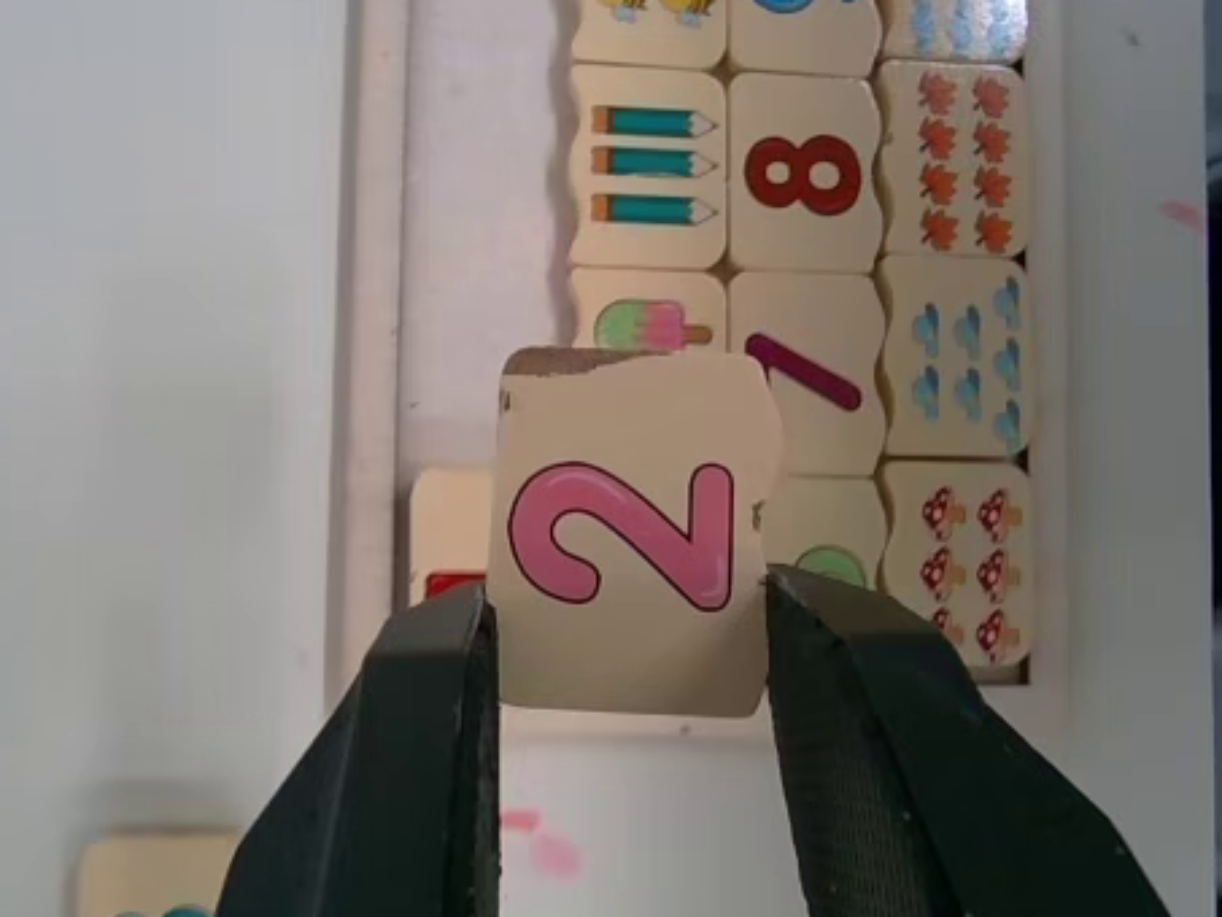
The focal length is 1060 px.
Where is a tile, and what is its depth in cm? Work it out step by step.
Position in the image: (632, 470)
Opposite edges: (622, 709), (642, 354)
Span in pixels = √((642 − 622)² + (709 − 354)²) = 356 px
Real span ≈ 3.3 cm
Depth = focal length × real span / span in pixels = 1060 × 3.3 / 356 = 9.8 cm
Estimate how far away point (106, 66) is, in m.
0.18
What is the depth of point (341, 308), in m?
0.18
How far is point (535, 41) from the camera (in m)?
0.18
